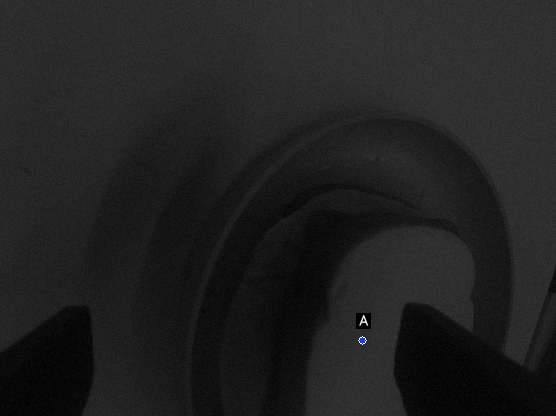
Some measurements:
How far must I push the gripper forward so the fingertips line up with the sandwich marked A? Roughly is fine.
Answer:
Approximately 0.07 m.
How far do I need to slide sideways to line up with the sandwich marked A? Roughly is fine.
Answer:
Should be 0.05 m to the right.
